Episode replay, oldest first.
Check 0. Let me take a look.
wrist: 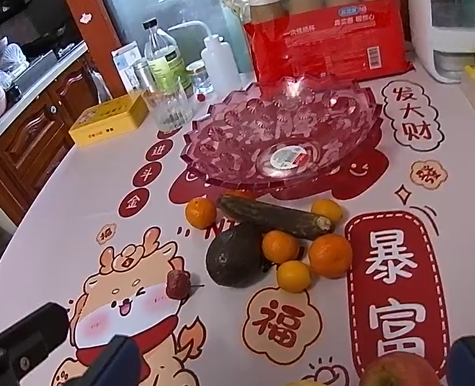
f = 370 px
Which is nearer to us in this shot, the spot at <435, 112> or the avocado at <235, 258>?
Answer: The avocado at <235, 258>
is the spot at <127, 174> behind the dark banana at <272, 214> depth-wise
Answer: Yes
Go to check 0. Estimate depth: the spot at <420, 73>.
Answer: 24.3 in
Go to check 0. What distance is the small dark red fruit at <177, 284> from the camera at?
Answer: 15.5 in
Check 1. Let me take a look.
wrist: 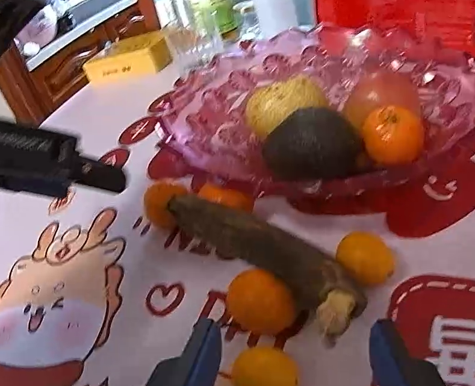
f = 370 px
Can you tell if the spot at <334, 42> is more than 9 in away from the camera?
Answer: Yes
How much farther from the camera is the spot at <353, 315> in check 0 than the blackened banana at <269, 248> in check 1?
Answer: 4.5 in
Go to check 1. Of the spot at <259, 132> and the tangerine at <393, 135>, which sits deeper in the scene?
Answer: The spot at <259, 132>
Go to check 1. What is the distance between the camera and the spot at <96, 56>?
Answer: 26.3 in
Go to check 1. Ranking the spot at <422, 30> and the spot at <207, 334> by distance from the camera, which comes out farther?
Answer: The spot at <422, 30>
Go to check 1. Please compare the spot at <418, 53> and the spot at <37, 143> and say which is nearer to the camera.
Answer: The spot at <37, 143>
